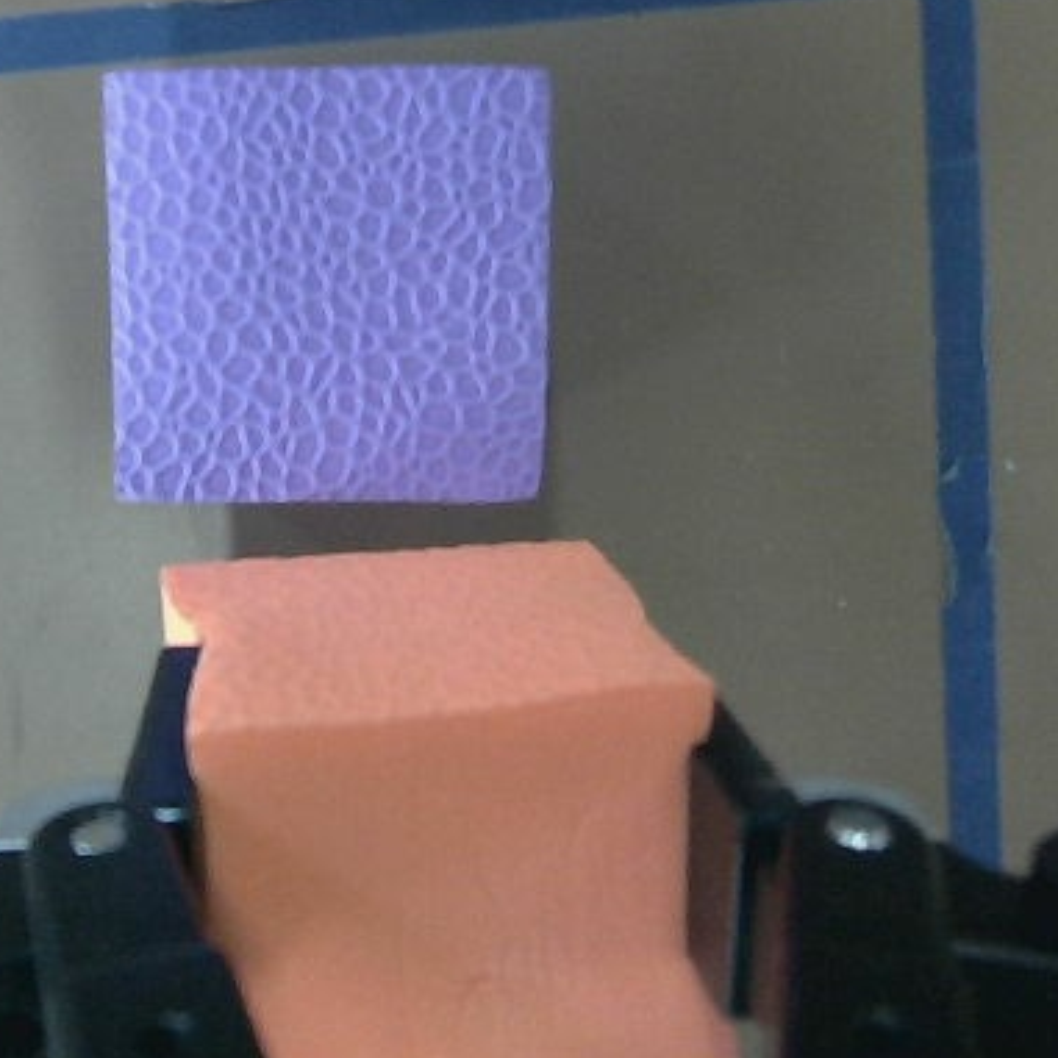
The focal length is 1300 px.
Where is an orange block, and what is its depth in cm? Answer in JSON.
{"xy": [440, 737], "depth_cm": 12.1}
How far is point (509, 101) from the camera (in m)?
0.156
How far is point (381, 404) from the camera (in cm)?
16.0
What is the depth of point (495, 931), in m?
0.125
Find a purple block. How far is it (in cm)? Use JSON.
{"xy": [329, 234], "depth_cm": 15.8}
